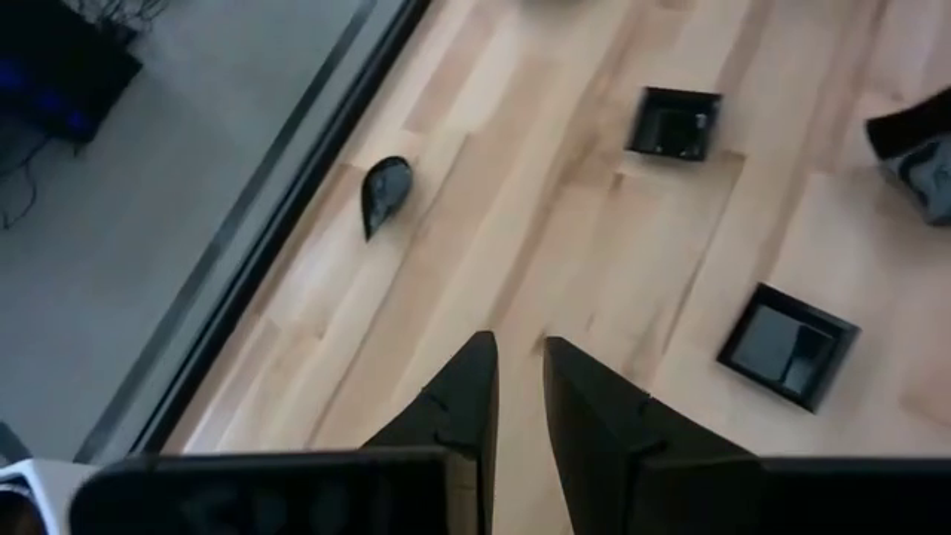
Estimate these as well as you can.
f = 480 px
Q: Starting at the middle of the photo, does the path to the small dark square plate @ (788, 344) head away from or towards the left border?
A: Away from
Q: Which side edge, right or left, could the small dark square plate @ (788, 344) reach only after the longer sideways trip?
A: Left
